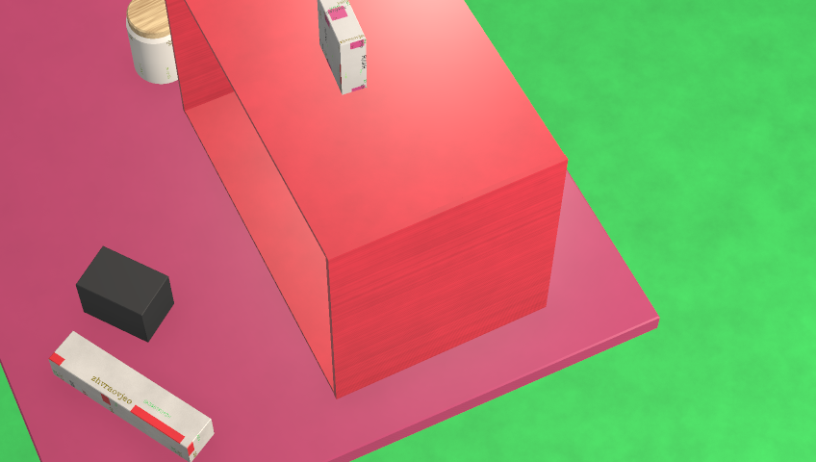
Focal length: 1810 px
Input: Depth to the spot at pixel <576, 172>, please. Roughly is fine.
Output: 3.0 metres
Input: From this vantage point, how far off is the jar at <151, 40>? Roughly is fine.
Output: 2.3 metres
Input: Report the depth value at the spot at pixel <484, 14>. Roughly is fine.
Output: 3.2 metres
Input: Let me check the distance from the spot at pixel <341, 276> to the box at <125, 294>. Roughly is fine.
Output: 0.3 metres
Input: Identify the one closer to the camera: the spot at pixel <341, 276> or the spot at pixel <317, 273>.
Output: The spot at pixel <341, 276>
Input: Tell me the distance from the camera to the box at <125, 294>. Roughly is fine.
Output: 2.1 metres
